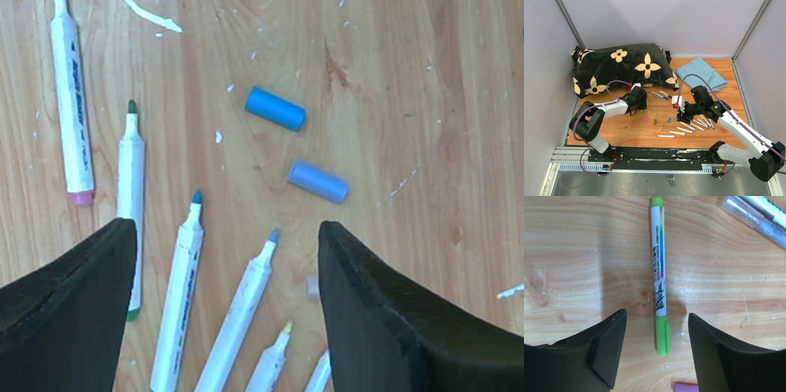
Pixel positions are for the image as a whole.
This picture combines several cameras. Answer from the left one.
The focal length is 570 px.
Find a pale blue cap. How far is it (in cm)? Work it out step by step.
Position in the image: (316, 182)
Opposite edges: (289, 168), (348, 195)
Size in the image = sqrt((348 - 289)^2 + (195 - 168)^2) = 65 px
Real size: about 3.3 cm
Depth = focal length * real size / size in the image = 570 * 3.3 / 65 = 28.9 cm
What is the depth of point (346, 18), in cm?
30.2
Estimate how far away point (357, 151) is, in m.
0.30
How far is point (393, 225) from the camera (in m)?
0.31
